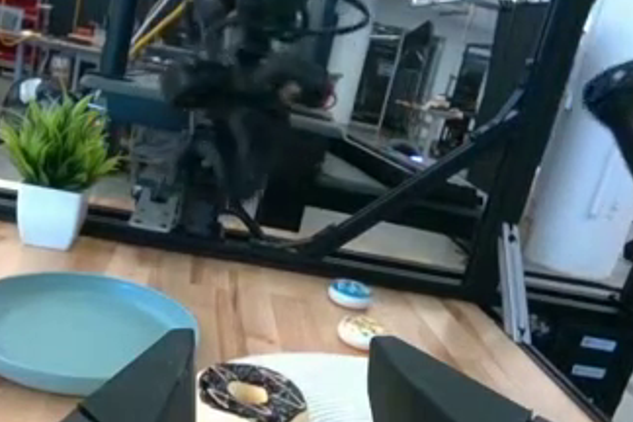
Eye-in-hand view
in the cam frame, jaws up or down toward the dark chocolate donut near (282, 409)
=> Shift down, then it points at the dark chocolate donut near (282, 409).
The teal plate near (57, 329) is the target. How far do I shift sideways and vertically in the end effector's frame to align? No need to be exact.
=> To line the gripper up with the teal plate near (57, 329) in its own frame, it should move 14 centimetres to the left and 15 centimetres down.
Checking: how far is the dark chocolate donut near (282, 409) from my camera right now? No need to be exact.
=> Approximately 39 centimetres.
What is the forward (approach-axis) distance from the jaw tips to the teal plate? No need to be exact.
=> 32 centimetres in the pointing direction.
